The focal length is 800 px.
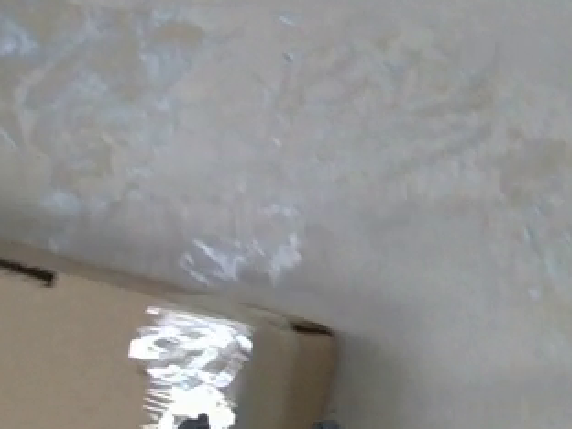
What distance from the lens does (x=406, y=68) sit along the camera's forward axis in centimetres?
24.8

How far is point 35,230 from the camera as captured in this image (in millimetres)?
301

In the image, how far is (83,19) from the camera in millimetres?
307

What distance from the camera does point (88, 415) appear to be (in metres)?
0.220

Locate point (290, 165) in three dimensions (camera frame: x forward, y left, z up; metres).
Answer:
(0.259, -0.001, 0.015)

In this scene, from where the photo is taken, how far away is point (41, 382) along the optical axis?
0.226 m

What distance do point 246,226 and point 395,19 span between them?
3.14 inches

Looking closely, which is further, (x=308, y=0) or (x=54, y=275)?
(x=308, y=0)

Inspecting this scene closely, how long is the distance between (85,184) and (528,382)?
0.558ft

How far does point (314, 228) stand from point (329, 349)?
40 millimetres

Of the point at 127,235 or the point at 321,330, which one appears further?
the point at 127,235

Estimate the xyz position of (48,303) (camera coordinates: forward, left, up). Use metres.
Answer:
(0.228, 0.069, -0.026)

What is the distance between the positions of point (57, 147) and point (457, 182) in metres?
0.152

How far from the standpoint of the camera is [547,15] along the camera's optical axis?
0.233m

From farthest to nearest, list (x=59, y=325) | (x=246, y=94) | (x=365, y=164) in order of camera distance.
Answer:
(x=246, y=94)
(x=365, y=164)
(x=59, y=325)

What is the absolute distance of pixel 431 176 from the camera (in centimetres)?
23.9

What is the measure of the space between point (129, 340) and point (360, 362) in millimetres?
69

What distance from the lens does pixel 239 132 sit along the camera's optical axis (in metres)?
0.269

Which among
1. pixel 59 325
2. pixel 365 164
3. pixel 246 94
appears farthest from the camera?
pixel 246 94

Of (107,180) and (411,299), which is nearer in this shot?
(411,299)

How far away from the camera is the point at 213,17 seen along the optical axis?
0.281 metres

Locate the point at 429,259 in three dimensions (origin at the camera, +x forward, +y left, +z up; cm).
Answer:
(23.5, -4.2, -1.3)
